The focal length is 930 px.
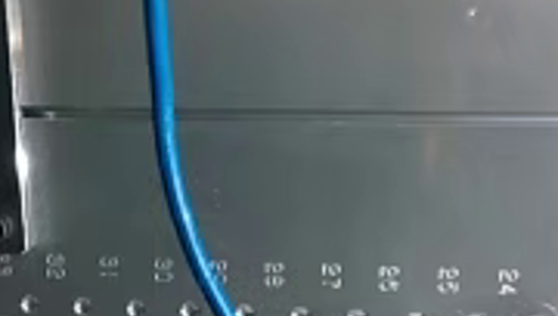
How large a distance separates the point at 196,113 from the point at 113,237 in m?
0.054

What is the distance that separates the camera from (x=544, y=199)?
30.9cm

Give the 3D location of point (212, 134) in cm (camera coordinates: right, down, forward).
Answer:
(-2.3, -0.8, 31.9)

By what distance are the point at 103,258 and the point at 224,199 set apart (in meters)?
0.049

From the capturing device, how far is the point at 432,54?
1.006ft

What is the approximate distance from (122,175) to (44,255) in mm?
42

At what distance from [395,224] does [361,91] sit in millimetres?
46

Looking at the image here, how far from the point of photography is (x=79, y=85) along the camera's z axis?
32.2cm

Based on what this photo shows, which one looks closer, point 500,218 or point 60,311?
point 500,218

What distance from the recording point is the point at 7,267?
1.098 feet

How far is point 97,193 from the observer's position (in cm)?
32.7

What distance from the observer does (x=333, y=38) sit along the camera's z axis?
31.0cm

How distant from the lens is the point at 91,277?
0.332 metres

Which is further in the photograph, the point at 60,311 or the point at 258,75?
the point at 60,311

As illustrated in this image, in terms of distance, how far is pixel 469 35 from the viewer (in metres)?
0.305

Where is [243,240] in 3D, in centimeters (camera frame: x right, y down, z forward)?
(-1.2, 2.8, 32.3)

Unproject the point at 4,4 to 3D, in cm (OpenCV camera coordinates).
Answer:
(-9.1, -5.0, 31.7)

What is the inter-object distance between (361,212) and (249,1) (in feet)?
0.258

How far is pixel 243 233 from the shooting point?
32.3 cm

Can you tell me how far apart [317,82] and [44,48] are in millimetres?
93
